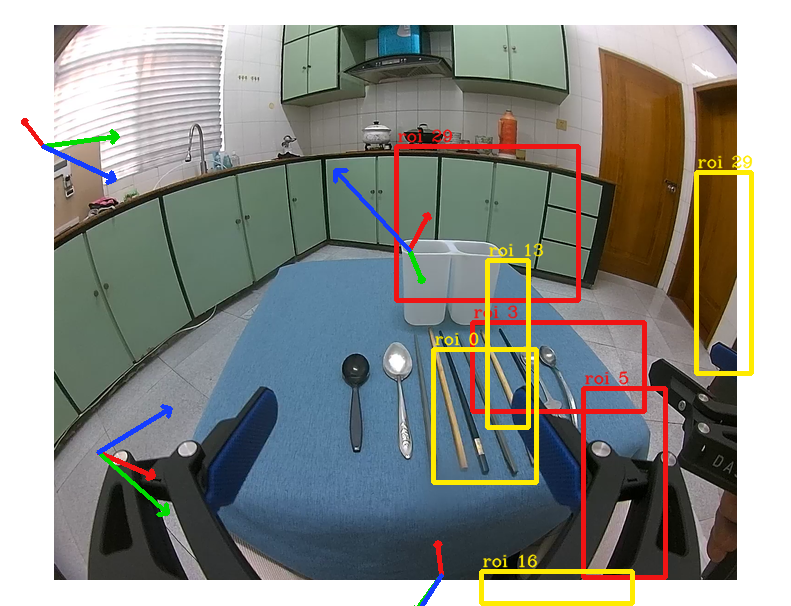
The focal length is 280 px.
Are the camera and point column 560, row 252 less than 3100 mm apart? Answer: Yes
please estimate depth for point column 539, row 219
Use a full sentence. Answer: From the lens, point column 539, row 219 is about 1650 mm away.
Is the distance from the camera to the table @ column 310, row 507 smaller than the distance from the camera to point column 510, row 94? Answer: Yes
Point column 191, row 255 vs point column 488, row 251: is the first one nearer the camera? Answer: No
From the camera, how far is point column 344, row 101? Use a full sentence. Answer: Looking through the camera, point column 344, row 101 is about 2221 mm away.
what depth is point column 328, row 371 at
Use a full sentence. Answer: The camera's distance to point column 328, row 371 comes out to 364 mm.
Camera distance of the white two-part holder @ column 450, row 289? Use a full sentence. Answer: The z-distance from the camera to the white two-part holder @ column 450, row 289 is 437 mm.
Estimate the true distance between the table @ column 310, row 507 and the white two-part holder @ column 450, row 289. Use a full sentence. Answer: A straight line from the table @ column 310, row 507 to the white two-part holder @ column 450, row 289 would be 354 mm long.
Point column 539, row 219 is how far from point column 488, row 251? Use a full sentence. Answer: Measured point to point, point column 488, row 251 and point column 539, row 219 are 1520 mm apart.
